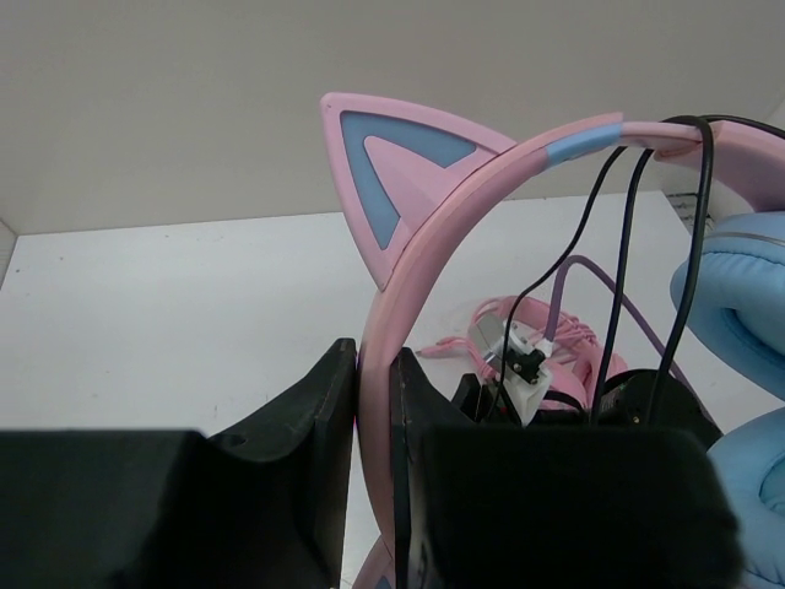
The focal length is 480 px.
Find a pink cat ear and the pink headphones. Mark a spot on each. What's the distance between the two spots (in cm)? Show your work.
Pink cat ear: at (399, 153), depth ≈ 13.1 cm
Pink headphones: at (421, 172), depth ≈ 13.1 cm
Offset in the image plane ≈ 0.8 cm
Depth offset = 13.1 - 13.1 = 0.0 cm
Total distance = √(offset in the image plane² + depth offset²) = √(0.8² + 0.0²) = 0.8 cm
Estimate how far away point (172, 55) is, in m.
0.538
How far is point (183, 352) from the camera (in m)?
0.642
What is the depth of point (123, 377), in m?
0.618
